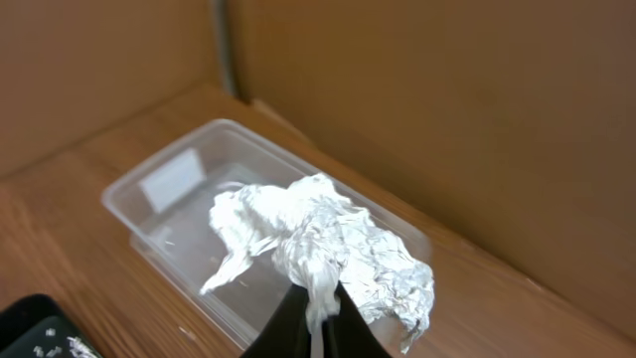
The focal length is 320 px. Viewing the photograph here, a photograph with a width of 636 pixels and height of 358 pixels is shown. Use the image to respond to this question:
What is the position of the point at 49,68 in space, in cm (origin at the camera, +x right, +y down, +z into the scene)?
(-39.4, -16.4, 46.7)

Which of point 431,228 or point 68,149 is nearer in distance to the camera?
point 431,228

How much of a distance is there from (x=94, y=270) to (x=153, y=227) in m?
0.083

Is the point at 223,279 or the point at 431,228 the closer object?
the point at 223,279

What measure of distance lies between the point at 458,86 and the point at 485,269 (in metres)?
0.252

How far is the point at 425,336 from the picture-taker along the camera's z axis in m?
0.379

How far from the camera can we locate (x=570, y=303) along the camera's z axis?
1.347 ft

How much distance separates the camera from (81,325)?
14.13 inches

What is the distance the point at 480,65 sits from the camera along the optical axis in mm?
342

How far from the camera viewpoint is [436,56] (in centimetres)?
37.2

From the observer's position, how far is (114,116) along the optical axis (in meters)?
0.579

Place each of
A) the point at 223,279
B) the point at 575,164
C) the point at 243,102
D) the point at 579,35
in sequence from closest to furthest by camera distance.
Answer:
the point at 579,35
the point at 575,164
the point at 223,279
the point at 243,102

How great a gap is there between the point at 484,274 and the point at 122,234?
1.628 feet

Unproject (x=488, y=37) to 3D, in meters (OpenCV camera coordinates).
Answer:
(0.171, -0.144, 0.322)

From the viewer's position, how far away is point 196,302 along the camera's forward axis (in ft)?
1.247

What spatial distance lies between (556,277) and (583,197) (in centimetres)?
12.6

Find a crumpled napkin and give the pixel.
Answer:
(328, 234)

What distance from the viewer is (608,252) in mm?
349
